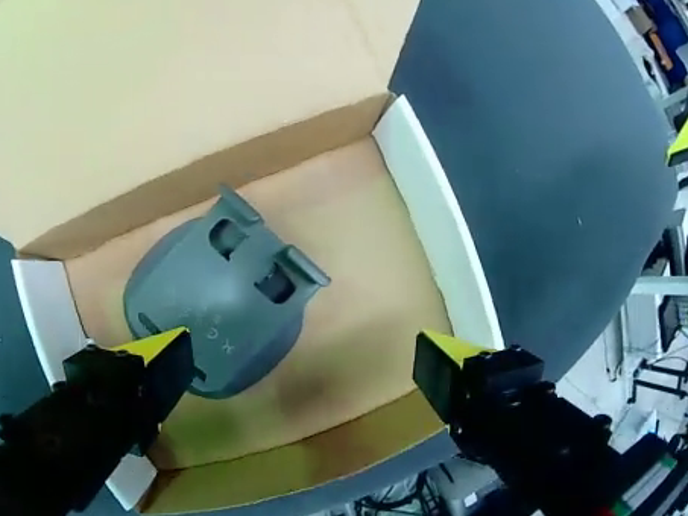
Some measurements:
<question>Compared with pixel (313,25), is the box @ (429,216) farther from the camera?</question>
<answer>Yes</answer>
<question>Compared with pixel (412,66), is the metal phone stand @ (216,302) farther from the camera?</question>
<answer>No</answer>
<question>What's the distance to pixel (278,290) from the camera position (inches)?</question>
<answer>Roughly 5.1in</answer>
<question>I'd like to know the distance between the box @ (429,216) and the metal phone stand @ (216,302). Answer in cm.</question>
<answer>Roughly 9.8cm</answer>
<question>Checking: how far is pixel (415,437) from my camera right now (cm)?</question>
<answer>Roughly 12.9cm</answer>
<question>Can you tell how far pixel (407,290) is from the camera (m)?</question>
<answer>Roughly 0.159m</answer>
